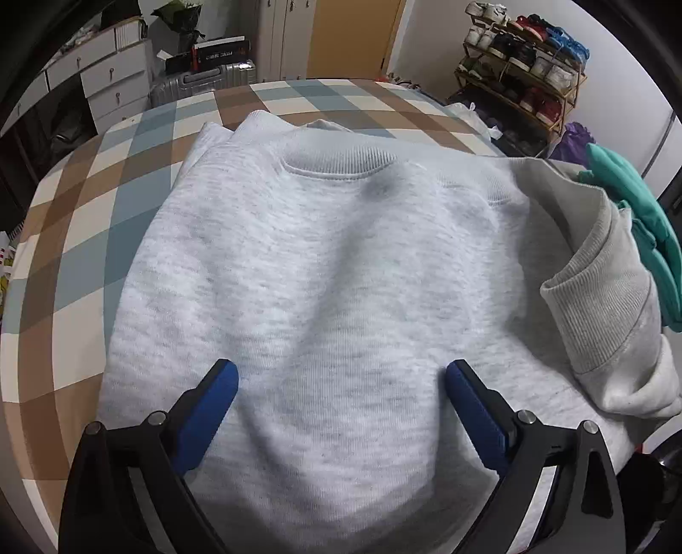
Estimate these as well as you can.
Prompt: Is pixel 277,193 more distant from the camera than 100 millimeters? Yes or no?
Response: Yes.

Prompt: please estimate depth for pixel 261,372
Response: 100 millimeters.

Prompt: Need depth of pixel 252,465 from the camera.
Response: 80 millimeters.

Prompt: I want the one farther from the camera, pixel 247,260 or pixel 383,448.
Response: Pixel 247,260.

